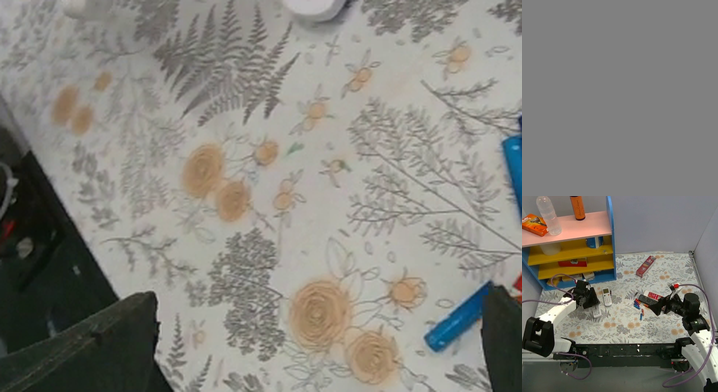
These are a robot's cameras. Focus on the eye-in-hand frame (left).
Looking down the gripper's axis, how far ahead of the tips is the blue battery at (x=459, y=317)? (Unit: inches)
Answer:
2.4 inches
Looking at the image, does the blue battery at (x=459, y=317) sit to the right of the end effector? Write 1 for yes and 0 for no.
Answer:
1
